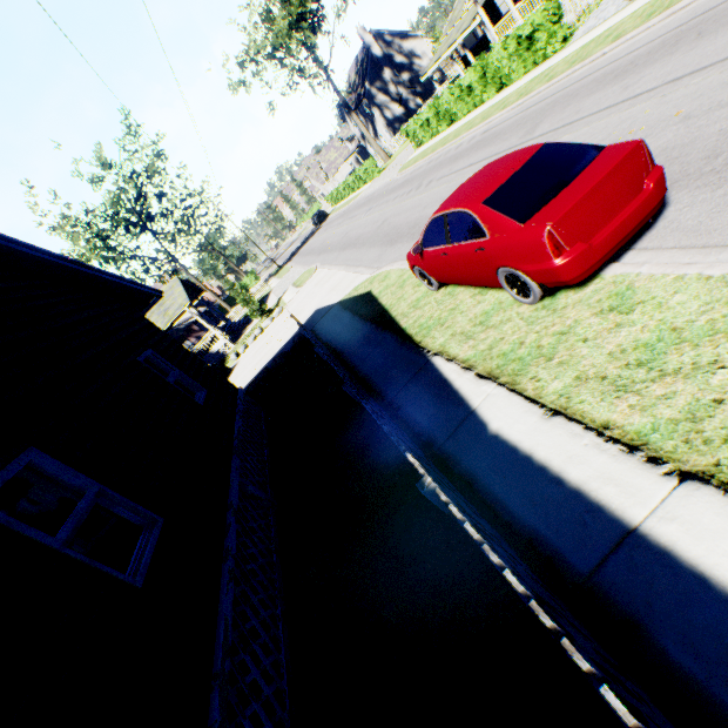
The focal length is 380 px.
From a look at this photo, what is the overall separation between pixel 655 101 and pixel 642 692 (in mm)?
9271

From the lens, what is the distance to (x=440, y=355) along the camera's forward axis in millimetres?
6280

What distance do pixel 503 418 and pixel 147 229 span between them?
144 feet

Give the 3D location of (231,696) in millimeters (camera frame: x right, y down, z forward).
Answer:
(-1218, 3080, 3469)

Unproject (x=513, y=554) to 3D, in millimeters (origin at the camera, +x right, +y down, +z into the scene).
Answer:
(1162, 1474, 2904)

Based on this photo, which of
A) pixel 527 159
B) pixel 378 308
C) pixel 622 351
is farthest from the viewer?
pixel 378 308

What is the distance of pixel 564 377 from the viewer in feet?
13.5

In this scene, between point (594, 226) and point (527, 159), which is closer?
point (594, 226)

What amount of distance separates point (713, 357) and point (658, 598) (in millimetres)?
2009

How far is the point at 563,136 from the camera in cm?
925

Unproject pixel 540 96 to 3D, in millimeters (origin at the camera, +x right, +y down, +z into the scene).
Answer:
(6332, -9549, 13457)

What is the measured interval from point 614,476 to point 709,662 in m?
1.25

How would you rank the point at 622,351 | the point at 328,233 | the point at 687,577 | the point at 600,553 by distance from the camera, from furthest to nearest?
the point at 328,233, the point at 622,351, the point at 600,553, the point at 687,577

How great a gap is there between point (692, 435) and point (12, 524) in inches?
217

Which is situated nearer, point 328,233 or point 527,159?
point 527,159

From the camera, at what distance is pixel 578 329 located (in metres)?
4.45

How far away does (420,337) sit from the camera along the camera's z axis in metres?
7.22

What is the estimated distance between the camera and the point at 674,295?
150 inches

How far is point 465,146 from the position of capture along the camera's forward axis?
17127mm

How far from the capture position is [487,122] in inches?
664

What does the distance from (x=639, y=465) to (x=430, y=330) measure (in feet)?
14.7

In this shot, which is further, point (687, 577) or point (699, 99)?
point (699, 99)

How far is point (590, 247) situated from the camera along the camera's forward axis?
14.2ft
